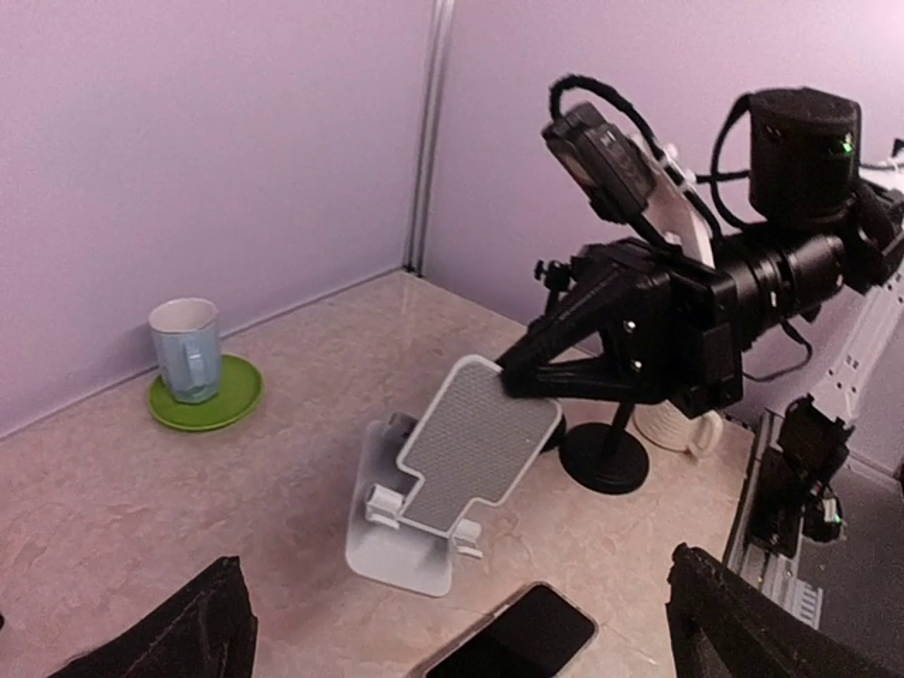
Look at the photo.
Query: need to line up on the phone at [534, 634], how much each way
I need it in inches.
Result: right: 3 and down: 11
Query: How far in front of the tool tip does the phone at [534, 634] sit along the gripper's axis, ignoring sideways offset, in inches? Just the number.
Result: 6
